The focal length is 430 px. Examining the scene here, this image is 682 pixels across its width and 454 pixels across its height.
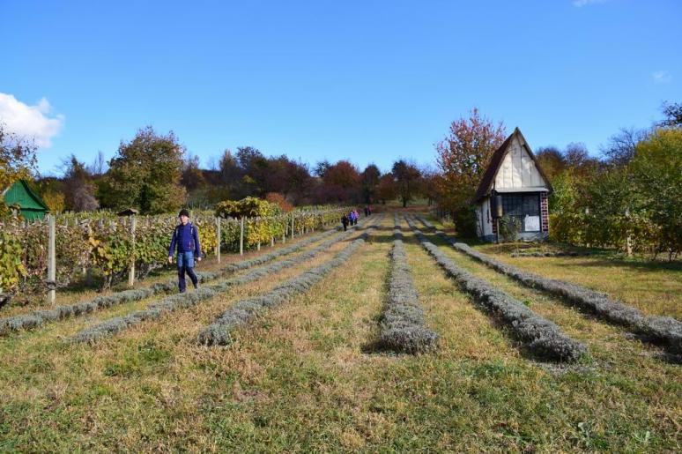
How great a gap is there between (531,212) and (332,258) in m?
12.8

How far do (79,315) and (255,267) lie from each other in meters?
7.28

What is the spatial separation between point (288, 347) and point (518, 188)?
20854 mm

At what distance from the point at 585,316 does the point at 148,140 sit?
41.8m

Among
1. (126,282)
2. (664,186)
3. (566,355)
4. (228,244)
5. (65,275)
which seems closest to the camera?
(566,355)

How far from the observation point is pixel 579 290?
27.8ft

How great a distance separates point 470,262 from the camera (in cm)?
1546

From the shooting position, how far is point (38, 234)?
8992 mm

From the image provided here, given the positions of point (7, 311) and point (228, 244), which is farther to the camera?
point (228, 244)

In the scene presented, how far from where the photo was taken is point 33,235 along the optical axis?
29.1ft

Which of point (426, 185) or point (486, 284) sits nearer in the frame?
point (486, 284)

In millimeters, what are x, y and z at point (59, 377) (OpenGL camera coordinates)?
(-3005, -1608, -4586)

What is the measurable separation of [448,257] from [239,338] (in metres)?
12.0

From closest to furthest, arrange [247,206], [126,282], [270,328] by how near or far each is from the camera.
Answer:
[270,328] < [126,282] < [247,206]

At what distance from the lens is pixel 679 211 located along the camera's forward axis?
1314 centimetres

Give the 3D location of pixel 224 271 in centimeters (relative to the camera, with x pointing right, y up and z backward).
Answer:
(-364, -137, -1338)

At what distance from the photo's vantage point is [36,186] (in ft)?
155

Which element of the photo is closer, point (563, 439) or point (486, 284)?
point (563, 439)

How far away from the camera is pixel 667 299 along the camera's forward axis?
7.93 m

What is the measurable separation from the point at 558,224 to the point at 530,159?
4012 mm

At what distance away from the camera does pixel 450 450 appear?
3.25 meters

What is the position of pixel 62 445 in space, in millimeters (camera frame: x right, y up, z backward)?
(-2174, -1704, -3350)

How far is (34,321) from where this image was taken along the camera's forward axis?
6762 mm
